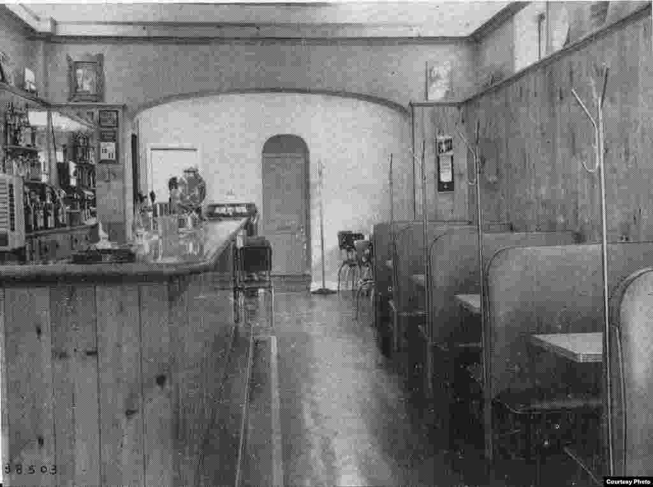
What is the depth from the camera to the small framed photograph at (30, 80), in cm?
832.0
